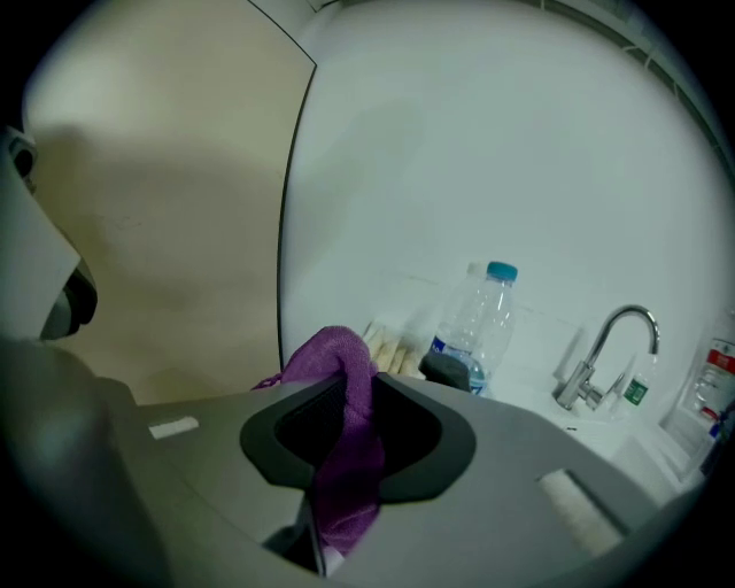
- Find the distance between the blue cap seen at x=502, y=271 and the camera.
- 14.6 cm
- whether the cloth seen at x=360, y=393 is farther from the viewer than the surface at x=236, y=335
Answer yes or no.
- No
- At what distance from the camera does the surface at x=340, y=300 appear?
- 44.6 cm
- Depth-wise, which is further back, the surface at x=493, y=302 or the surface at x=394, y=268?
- The surface at x=394, y=268
